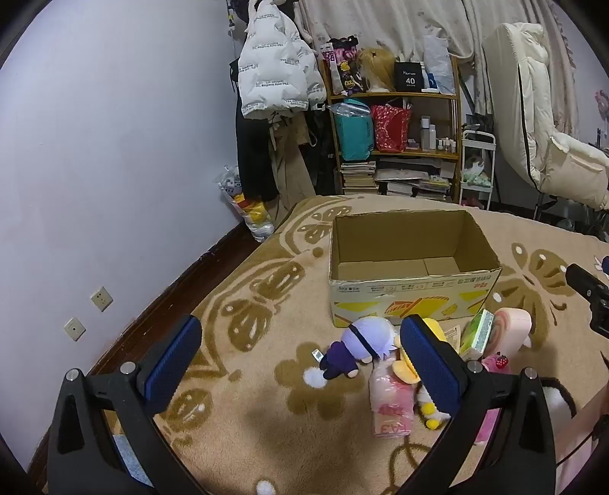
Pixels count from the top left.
Is distance camera to the white puffer jacket at (274, 76) smaller than 40 cm? -> No
For this photo, is the spot at (190, 213) or the purple plush doll at (359, 347) closer to the camera? -> The purple plush doll at (359, 347)
170 cm: is the wall at (114, 152) farther than that from the camera? -> No
I'm checking: the green tissue pack at (478, 335) further than 50 cm from the camera? -> No
what is distance of the pink packet at (392, 407) to the camera -> Around 21.0 cm
